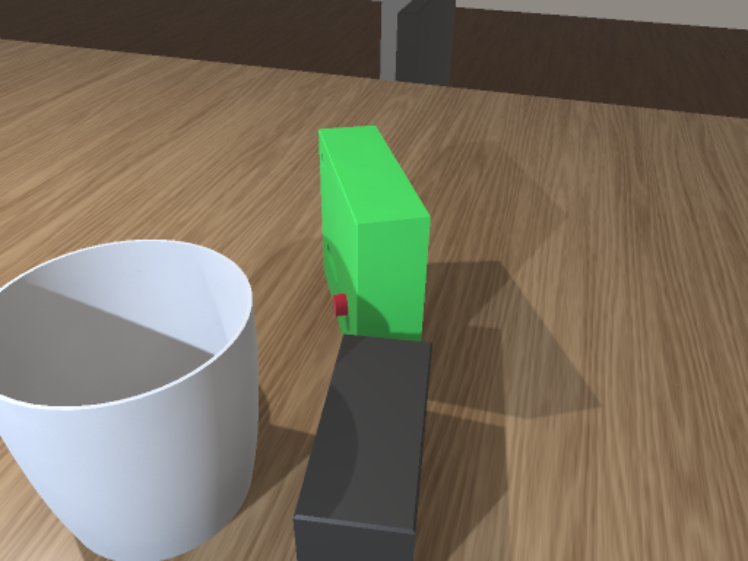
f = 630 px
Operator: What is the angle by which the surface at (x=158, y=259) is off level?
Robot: 90 deg
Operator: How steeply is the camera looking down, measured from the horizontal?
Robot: 35 deg
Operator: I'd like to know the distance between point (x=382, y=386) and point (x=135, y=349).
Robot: 11.9 centimetres
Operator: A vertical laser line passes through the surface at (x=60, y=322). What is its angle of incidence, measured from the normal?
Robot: 87 deg
